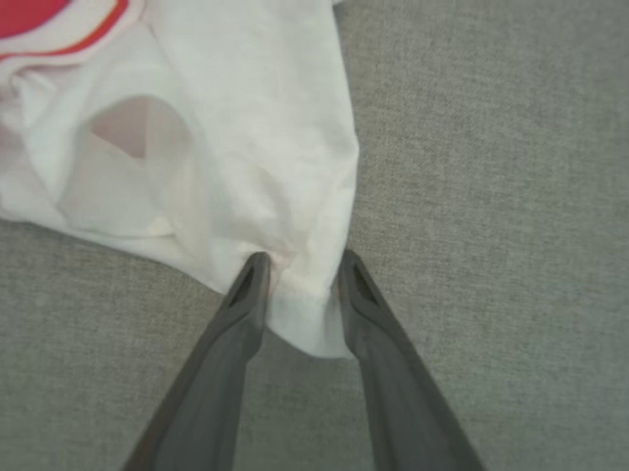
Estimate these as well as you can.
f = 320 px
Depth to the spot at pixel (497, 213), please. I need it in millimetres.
109mm

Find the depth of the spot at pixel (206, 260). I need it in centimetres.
9.9cm

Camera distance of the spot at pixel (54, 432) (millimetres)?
90mm

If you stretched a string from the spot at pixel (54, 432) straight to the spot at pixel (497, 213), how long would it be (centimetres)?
15.5cm

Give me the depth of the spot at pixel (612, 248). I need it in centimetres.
11.4cm

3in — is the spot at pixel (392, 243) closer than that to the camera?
no

